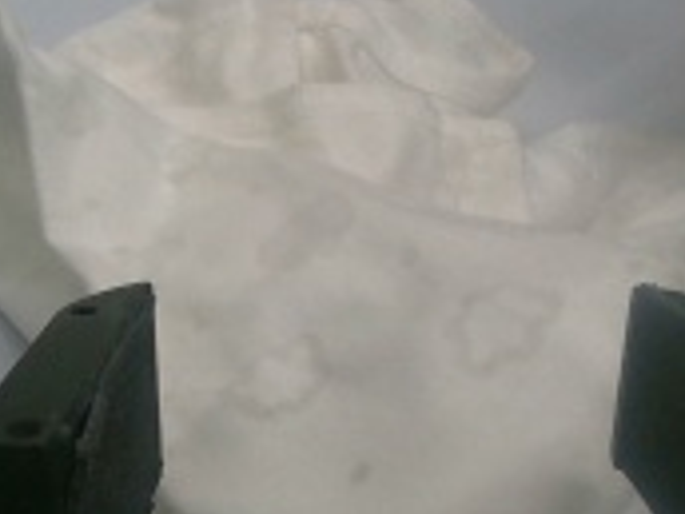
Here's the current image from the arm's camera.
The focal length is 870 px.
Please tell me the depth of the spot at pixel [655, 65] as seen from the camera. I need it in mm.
approx. 361 millimetres
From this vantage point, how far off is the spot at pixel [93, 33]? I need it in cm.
approx. 24.2 centimetres
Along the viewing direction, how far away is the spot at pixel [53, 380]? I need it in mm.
approx. 79 millimetres
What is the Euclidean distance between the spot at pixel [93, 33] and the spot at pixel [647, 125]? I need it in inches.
approx. 8.0 inches
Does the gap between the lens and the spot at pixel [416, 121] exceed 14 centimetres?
yep
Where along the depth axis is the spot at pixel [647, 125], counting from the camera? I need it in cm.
approx. 33.1 centimetres
